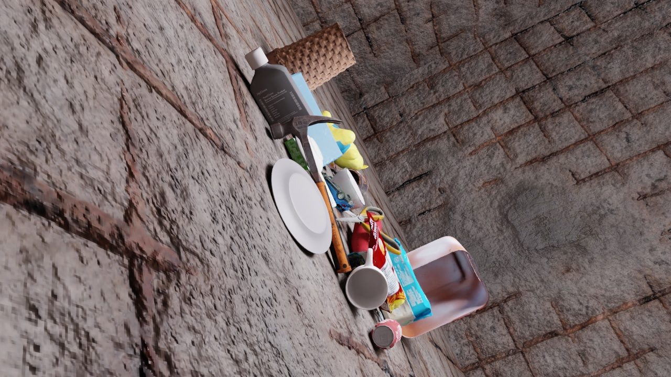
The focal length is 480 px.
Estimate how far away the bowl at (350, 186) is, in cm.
129.1
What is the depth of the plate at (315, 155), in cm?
104.1
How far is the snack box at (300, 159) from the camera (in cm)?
106.5
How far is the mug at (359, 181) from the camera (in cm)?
149.0
